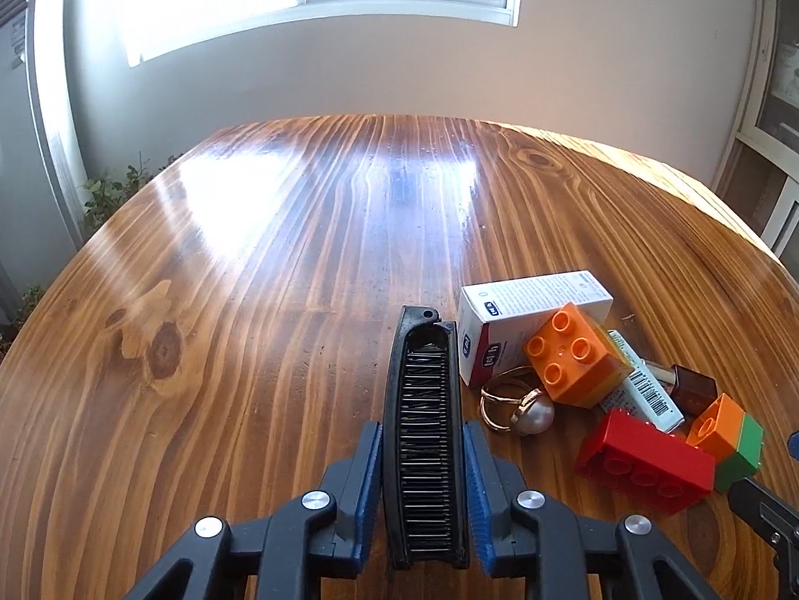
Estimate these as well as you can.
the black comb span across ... 0.025 m.
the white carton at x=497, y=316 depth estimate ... 0.146 m.
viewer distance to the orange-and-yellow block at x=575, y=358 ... 0.134 m.
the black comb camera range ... 0.110 m.
